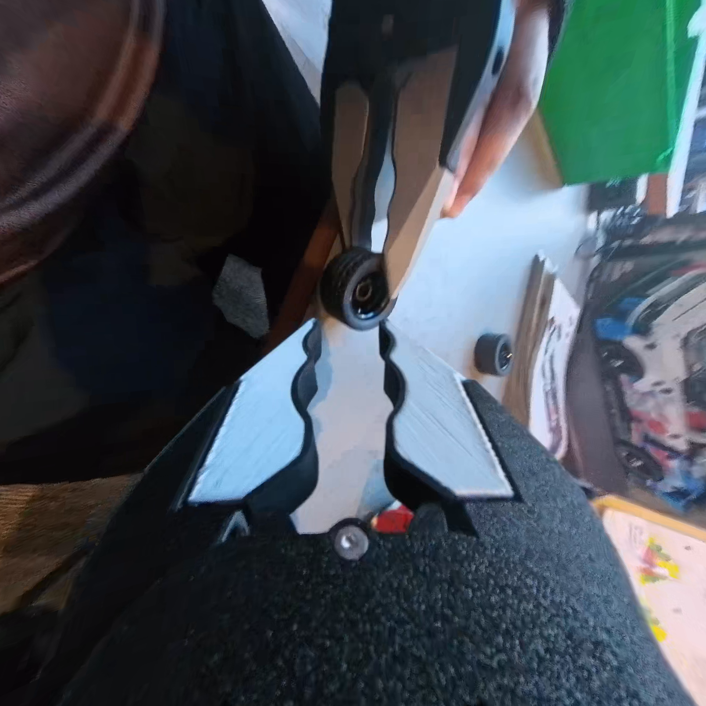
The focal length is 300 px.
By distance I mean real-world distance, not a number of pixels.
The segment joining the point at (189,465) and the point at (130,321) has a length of 16 cm.
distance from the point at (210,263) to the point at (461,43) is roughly 24 cm
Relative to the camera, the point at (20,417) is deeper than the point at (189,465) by 9 cm.
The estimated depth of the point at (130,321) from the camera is 19 cm.
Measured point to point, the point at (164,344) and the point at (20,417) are 8 cm apart.
